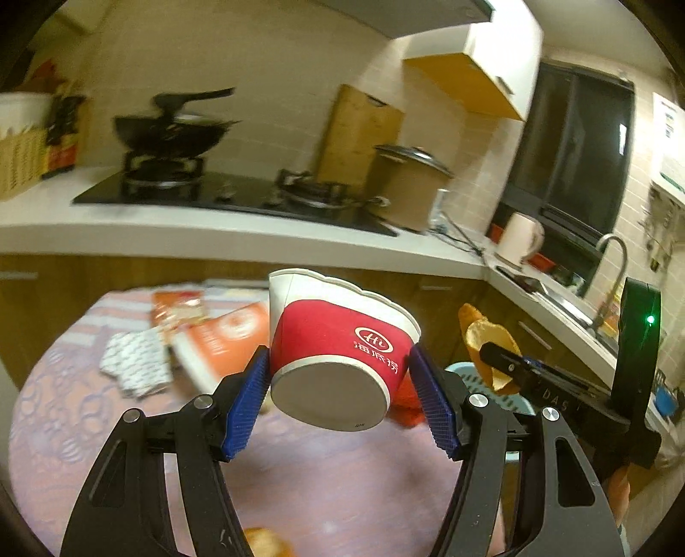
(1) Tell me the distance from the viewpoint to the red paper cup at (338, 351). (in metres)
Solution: Roughly 0.095 m from the viewpoint.
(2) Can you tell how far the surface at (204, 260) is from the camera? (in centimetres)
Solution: About 37.1 cm.
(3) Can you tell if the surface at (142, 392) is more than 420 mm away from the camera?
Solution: No
